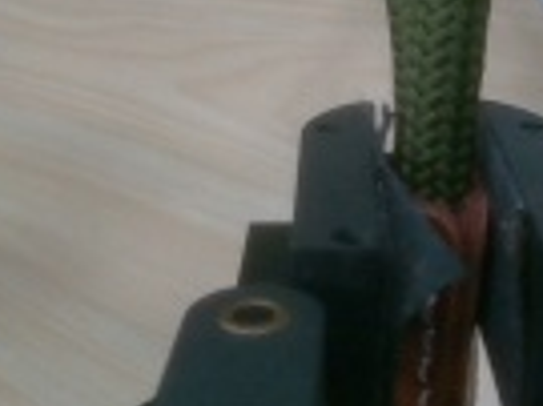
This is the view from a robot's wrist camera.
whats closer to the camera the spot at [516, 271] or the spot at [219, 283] the spot at [516, 271]
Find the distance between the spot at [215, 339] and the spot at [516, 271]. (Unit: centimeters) approximately 2.8 cm
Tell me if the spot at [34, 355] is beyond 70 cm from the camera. no
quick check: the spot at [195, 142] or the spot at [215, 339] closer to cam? the spot at [215, 339]
